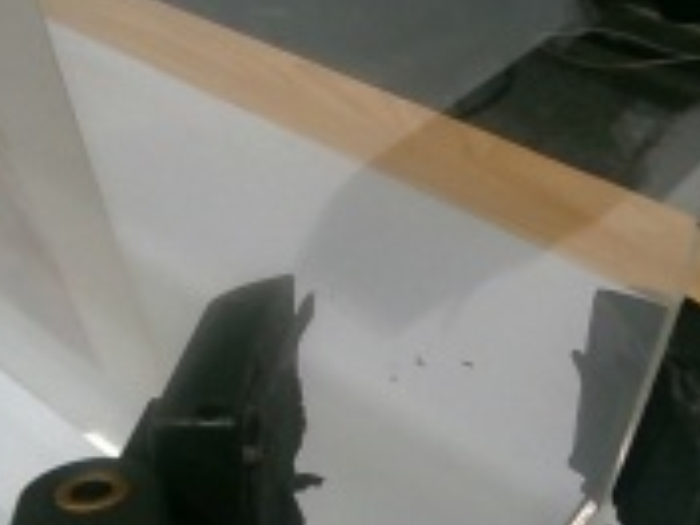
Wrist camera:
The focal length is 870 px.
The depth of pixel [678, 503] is 7.9 cm.
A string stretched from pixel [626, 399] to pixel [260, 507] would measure 3.6 cm.
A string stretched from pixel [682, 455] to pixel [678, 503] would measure 0.5 cm.
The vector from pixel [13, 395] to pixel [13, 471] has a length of 2.8 cm.
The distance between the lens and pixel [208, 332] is 9.2 cm.
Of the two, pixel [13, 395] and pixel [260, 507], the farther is pixel [13, 395].
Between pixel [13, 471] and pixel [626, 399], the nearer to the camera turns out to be pixel [626, 399].
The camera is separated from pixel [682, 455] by 7.8 cm.
